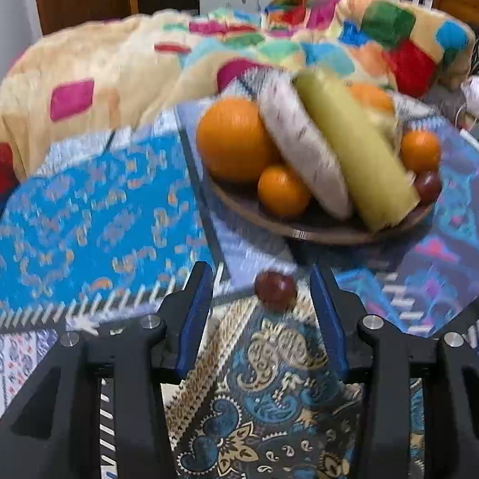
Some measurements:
[request] Which way would a fan aimed from the small dark fruit seen at (275, 289) at the long yellow fruit seen at (381, 191) push the air, right or left as seen by the camera?
[reply] right
[request] Suppose the small dark fruit seen at (275, 289) gets towed away from the long yellow fruit seen at (381, 191). Which side of the small dark fruit seen at (275, 289) is at the back, right or left?
[reply] right
